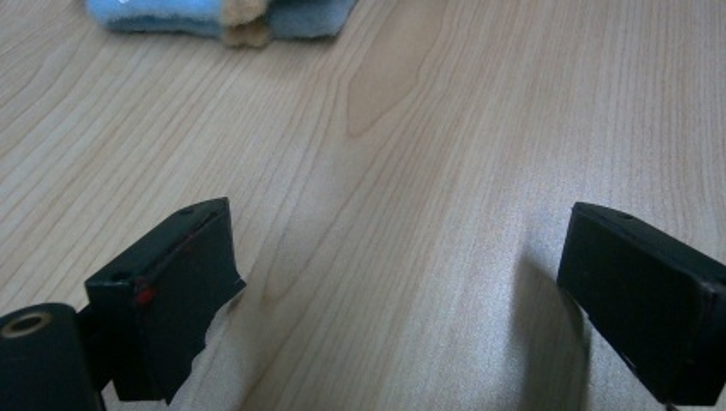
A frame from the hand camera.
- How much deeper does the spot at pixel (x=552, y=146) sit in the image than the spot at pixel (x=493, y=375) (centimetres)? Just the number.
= 3.1
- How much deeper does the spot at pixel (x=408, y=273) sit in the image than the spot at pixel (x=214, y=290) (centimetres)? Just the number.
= 2.1
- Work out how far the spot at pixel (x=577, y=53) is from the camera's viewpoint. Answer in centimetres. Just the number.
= 14.0
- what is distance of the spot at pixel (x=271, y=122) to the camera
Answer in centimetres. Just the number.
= 12.9
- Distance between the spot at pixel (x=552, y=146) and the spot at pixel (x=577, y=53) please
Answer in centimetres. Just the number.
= 4.7
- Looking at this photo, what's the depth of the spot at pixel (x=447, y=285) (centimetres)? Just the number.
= 10.1
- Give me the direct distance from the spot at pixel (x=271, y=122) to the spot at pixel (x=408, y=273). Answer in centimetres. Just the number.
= 7.0
